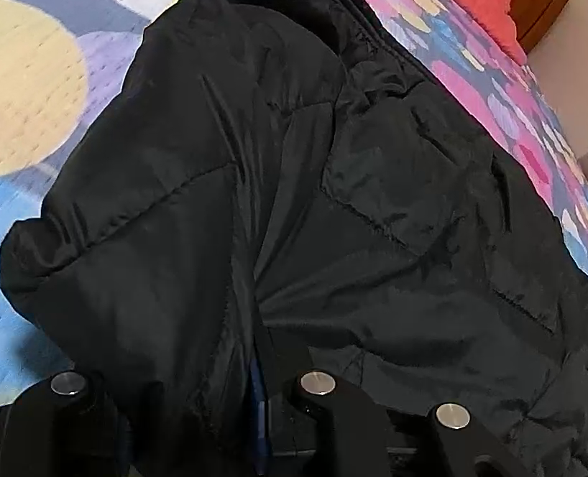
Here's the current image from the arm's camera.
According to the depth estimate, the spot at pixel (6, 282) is 88 mm from the camera.
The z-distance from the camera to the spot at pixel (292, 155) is 163 mm.
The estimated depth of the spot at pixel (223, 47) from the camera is 161 mm.
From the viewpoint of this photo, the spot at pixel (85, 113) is 162 mm away.
